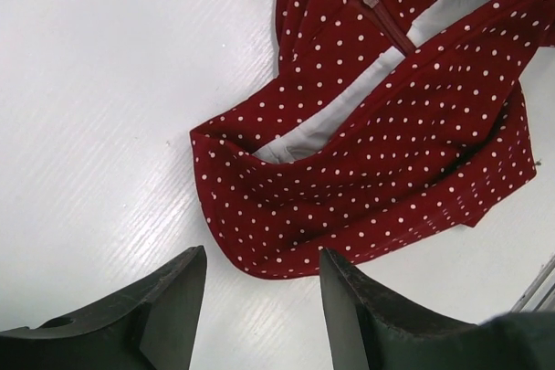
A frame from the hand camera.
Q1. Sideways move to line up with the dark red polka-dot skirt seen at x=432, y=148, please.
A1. right: 11.7 centimeters

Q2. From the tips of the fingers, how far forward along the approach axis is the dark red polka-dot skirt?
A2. 11.3 centimeters

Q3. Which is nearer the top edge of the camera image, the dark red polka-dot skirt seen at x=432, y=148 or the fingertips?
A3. the dark red polka-dot skirt seen at x=432, y=148

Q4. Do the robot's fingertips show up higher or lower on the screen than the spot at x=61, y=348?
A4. higher

